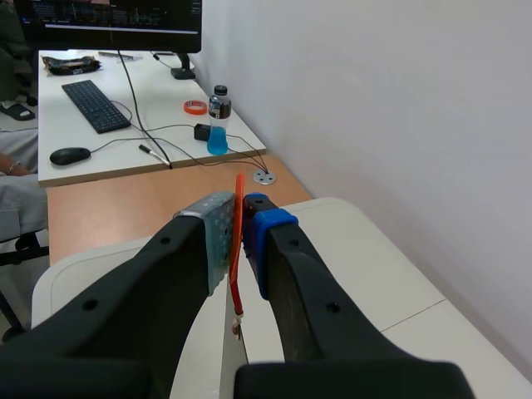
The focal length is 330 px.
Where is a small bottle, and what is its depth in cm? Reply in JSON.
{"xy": [219, 101], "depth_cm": 95.8}
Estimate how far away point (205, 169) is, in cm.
101.2
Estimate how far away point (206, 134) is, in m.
1.09
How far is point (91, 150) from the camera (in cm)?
97.7
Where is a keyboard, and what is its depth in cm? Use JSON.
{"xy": [91, 101], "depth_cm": 117.0}
